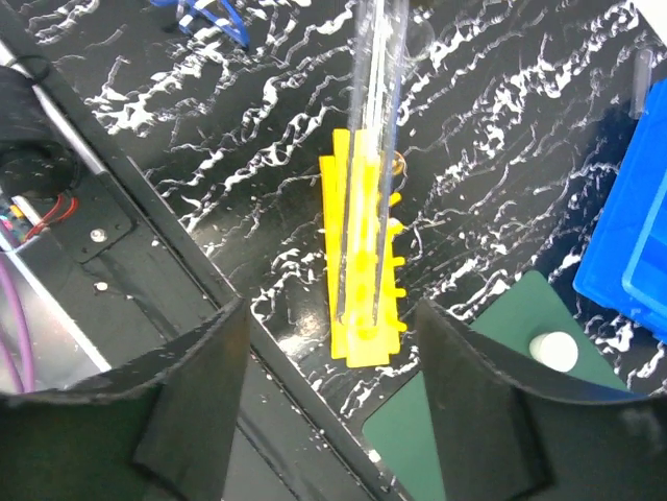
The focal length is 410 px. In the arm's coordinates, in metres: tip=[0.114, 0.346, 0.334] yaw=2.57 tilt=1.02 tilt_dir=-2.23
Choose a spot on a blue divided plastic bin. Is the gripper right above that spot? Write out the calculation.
Blue divided plastic bin: at (621, 273)
Spot straight below the gripper: (298, 312)
Offset right in the picture ~ 0.357 m
Offset up in the picture ~ 0.040 m
Picture right, in the arm's axes = (cos(yaw), sin(yaw)) = (cos(2.57), sin(2.57)) = (-0.841, 0.541)
Picture up, in the arm's axes = (-sin(yaw), cos(yaw)) = (-0.541, -0.841)
Move = offset right * picture right + offset up * picture up = 0.357 * (-0.841, 0.541) + 0.040 * (-0.541, -0.841) = (-0.322, 0.159) m
Target = tip + move = (0.114, 0.346) + (-0.322, 0.159) = (-0.208, 0.505) m
Distance to move = sqrt((-0.322)**2 + 0.159**2) = 0.359 m
Lined up (within 0.02 m)? 0.359 >= 0.02, so no
